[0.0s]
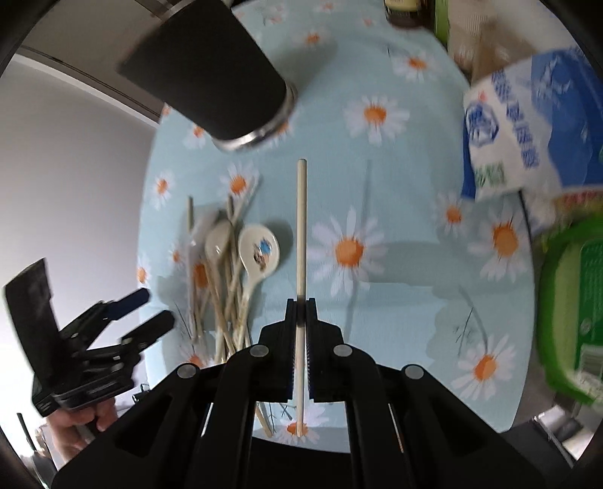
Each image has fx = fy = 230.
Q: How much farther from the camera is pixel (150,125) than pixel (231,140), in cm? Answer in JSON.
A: {"estimate_cm": 104.5}
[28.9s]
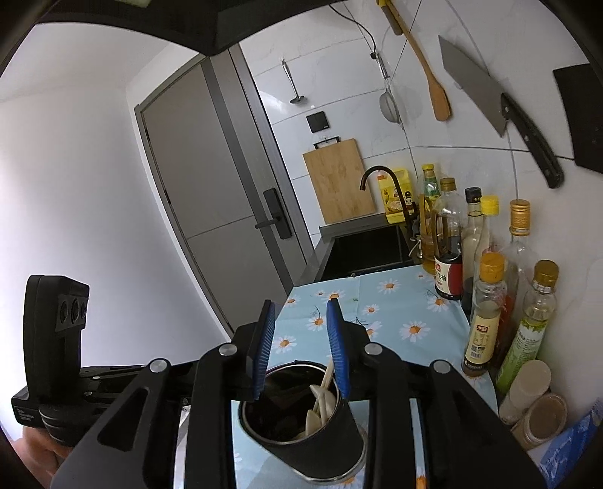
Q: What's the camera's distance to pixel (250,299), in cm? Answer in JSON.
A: {"estimate_cm": 152.6}
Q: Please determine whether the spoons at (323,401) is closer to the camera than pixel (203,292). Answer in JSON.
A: {"estimate": true}
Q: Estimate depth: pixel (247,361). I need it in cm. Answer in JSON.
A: {"estimate_cm": 7.6}
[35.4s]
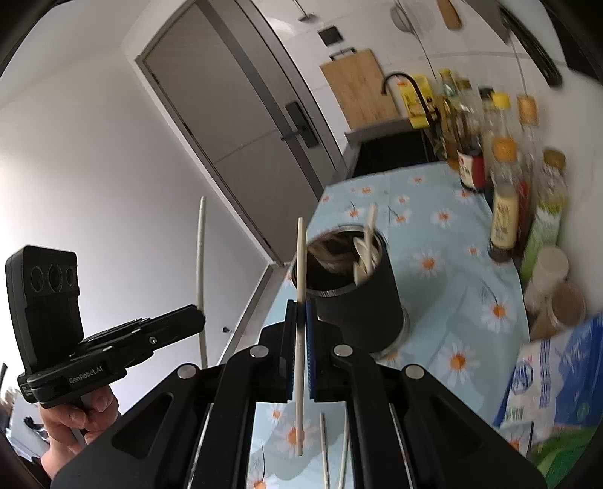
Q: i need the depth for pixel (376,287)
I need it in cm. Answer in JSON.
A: {"estimate_cm": 21.2}
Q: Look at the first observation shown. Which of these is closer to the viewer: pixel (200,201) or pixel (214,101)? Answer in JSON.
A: {"estimate": "pixel (214,101)"}
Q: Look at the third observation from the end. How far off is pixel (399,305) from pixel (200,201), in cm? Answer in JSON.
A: {"estimate_cm": 23.2}
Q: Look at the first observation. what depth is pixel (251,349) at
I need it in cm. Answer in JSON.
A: {"estimate_cm": 7.8}
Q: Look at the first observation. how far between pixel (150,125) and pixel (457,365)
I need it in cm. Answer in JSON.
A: {"estimate_cm": 196.1}
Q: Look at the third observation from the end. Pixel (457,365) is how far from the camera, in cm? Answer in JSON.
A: {"estimate_cm": 13.3}
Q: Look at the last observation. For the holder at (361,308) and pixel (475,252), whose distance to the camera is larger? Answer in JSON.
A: {"estimate": "pixel (475,252)"}
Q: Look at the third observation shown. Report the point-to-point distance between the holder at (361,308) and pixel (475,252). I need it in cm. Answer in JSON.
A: {"estimate_cm": 26.9}
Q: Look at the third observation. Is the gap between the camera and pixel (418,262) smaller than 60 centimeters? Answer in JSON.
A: {"estimate": true}
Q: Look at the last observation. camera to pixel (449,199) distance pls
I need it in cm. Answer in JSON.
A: {"estimate_cm": 43.9}
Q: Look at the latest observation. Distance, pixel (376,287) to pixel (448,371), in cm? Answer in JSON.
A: {"estimate_cm": 16.7}
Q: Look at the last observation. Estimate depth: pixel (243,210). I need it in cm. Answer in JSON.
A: {"estimate_cm": 171.7}
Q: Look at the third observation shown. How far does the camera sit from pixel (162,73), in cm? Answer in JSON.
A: {"estimate_cm": 97.9}
